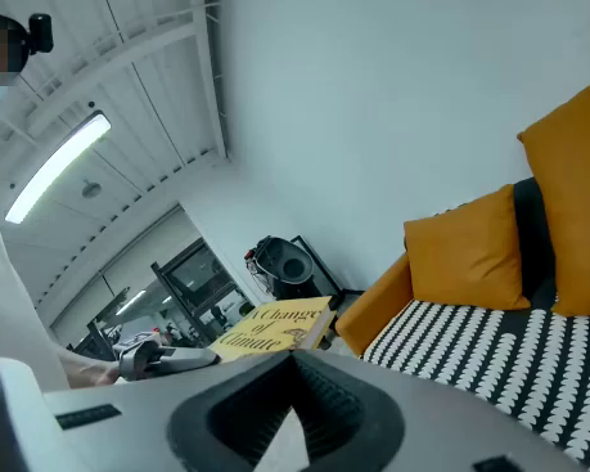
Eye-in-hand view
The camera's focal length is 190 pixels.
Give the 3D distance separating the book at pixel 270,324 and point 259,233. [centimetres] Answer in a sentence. Going straight from the book at pixel 270,324 to point 259,233 covers 234.7cm.
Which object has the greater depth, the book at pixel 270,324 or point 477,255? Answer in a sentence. Comparing how far the book at pixel 270,324 and point 477,255 are from the camera, the farther is point 477,255.
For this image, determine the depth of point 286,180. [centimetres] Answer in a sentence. Relative to the camera, point 286,180 sits at a depth of 186.1cm.
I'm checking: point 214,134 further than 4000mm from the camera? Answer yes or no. no
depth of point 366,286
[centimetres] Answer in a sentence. The z-distance from the camera to point 366,286 is 179.4cm.
